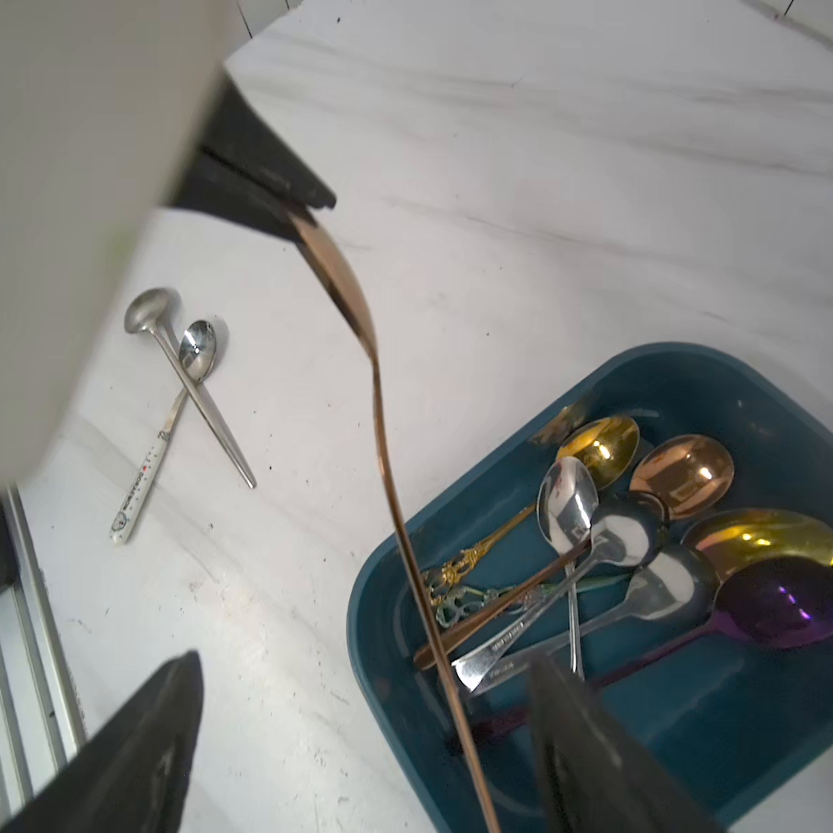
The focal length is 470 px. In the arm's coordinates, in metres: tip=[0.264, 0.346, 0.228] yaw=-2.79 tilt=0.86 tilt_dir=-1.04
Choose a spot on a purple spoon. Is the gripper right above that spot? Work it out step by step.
Purple spoon: at (781, 602)
Where the gripper would land: (430, 639)
Error right in the image: about 0.171 m
Error up in the image: about 0.018 m
Image right, in the arm's axes = (cos(yaw), sin(yaw)) = (cos(-2.79), sin(-2.79)) = (-0.939, -0.344)
Image up, in the arm's axes = (-sin(yaw), cos(yaw)) = (0.344, -0.939)
Move = error right * image right + error up * image up = 0.171 * (-0.939, -0.344) + 0.018 * (0.344, -0.939) = (-0.154, -0.076) m
Goal = tip + move = (0.264, 0.346) + (-0.154, -0.076) = (0.110, 0.270) m
Distance to move = sqrt((-0.154)^2 + (-0.076)^2) = 0.172 m
Lined up (within 0.02 m)? 0.172 >= 0.02, so no
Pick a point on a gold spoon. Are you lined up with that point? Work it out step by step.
Gold spoon: at (605, 443)
Where the gripper would land: (430, 639)
Error right in the image: about 0.108 m
Error up in the image: about 0.100 m
Image right, in the arm's axes = (cos(yaw), sin(yaw)) = (cos(-2.79), sin(-2.79)) = (-0.939, -0.344)
Image up, in the arm's axes = (-sin(yaw), cos(yaw)) = (0.344, -0.939)
Move = error right * image right + error up * image up = 0.108 * (-0.939, -0.344) + 0.100 * (0.344, -0.939) = (-0.067, -0.131) m
Goal = tip + move = (0.264, 0.346) + (-0.067, -0.131) = (0.197, 0.215) m
Distance to move = sqrt((-0.067)^2 + (-0.131)^2) = 0.147 m
Lined up (within 0.02 m)? 0.147 >= 0.02, so no
